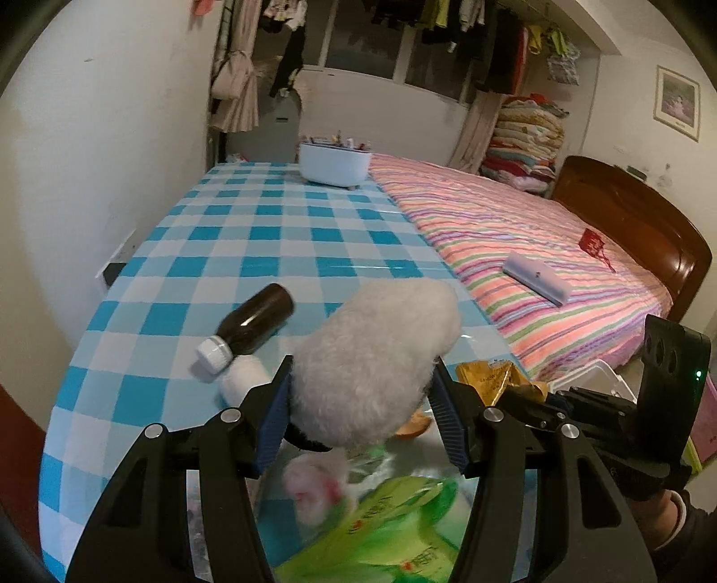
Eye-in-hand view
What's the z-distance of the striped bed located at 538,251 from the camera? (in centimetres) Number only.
66.1
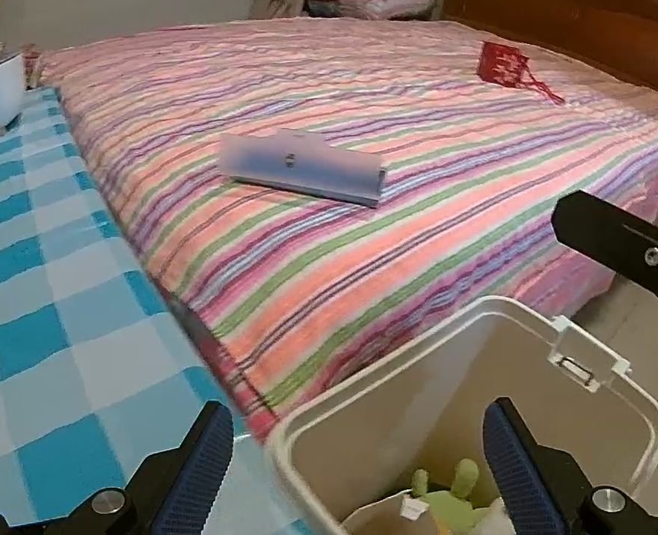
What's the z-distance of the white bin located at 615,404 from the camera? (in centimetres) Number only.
26.5
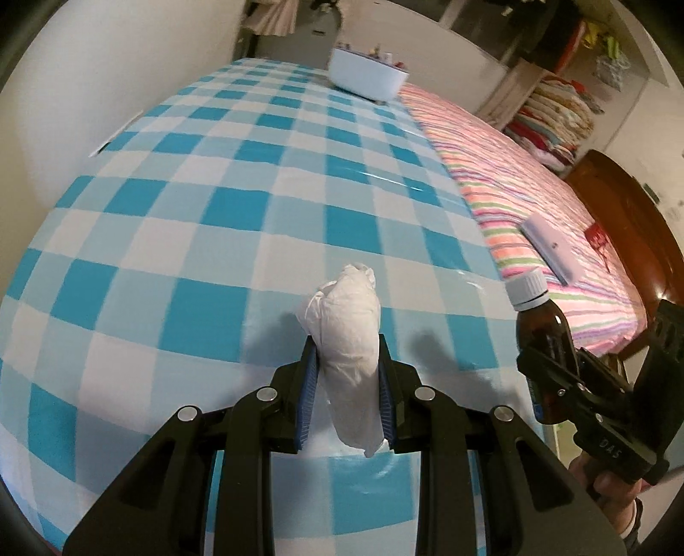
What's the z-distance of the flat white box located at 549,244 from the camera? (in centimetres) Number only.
35.3
